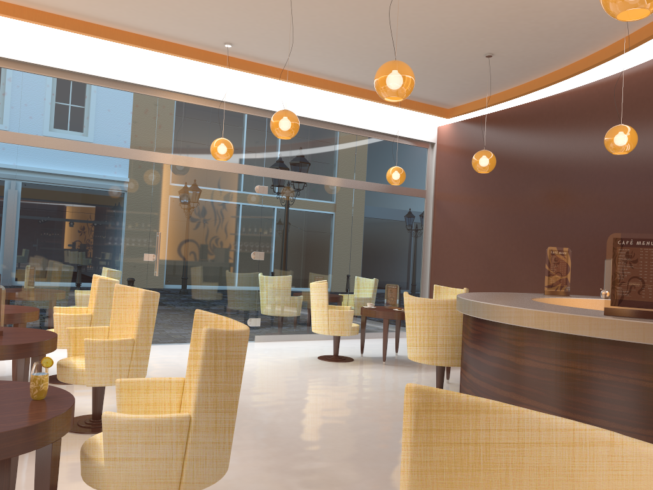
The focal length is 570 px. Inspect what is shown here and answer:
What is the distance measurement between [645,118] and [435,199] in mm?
4038

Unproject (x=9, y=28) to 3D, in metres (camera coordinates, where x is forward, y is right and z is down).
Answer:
(6.77, -3.80, -2.59)

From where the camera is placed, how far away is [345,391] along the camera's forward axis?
5.64 m

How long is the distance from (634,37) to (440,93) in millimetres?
3097

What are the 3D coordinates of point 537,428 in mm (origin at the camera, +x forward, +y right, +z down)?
(1256, 469, 407)

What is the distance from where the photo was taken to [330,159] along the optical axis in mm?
9169

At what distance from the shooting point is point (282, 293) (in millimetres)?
8739

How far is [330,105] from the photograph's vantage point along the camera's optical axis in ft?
29.7

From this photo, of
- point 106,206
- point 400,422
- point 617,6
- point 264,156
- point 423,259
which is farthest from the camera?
point 423,259

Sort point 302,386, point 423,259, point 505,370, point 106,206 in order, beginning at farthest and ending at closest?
1. point 423,259
2. point 106,206
3. point 302,386
4. point 505,370

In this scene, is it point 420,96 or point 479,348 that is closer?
point 479,348

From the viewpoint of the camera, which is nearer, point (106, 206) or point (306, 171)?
point (106, 206)

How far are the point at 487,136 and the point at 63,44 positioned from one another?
6.29 m

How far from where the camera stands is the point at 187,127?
796 centimetres

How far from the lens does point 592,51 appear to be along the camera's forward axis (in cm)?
688

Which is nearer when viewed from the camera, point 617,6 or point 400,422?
point 617,6

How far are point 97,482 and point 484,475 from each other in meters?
1.62

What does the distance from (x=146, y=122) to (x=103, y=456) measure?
615cm

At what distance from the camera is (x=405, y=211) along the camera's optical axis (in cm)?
996

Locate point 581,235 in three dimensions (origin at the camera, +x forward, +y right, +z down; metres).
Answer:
(7.40, 3.34, -0.13)

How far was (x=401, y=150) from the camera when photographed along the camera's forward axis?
9.90 metres

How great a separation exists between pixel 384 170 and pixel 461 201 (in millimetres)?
1405

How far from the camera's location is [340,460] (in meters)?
3.69
